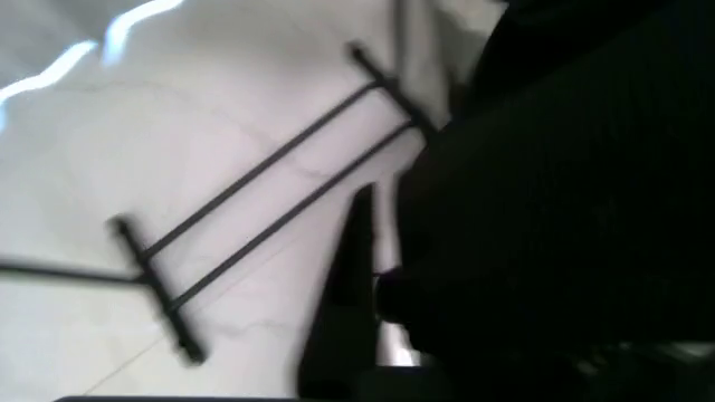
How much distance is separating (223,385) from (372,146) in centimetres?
59.1

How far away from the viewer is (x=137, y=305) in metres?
0.784

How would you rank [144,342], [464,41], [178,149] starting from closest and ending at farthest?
[464,41]
[144,342]
[178,149]

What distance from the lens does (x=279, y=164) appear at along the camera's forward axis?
84.8cm

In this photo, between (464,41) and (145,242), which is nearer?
(464,41)

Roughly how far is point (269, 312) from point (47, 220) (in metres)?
0.609

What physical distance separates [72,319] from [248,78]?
0.691 metres

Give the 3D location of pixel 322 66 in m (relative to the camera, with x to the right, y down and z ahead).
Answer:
(-0.082, -0.350, 0.919)

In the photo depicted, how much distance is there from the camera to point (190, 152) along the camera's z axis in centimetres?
88.5

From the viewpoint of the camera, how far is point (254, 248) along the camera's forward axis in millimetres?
793

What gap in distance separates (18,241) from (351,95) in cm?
87.2

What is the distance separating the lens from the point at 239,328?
2.449ft

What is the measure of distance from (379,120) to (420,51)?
213mm

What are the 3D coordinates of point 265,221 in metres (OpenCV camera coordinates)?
(-0.200, 0.041, 0.811)

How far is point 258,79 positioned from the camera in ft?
3.042

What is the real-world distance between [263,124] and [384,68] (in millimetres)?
329

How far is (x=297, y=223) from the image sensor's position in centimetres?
80.0

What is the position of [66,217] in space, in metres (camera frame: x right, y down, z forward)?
(-0.697, 0.033, 0.866)

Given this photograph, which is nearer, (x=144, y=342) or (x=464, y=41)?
(x=464, y=41)

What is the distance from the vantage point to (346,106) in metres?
0.873

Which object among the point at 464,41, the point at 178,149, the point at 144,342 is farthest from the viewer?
the point at 178,149

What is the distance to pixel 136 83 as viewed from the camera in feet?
3.142
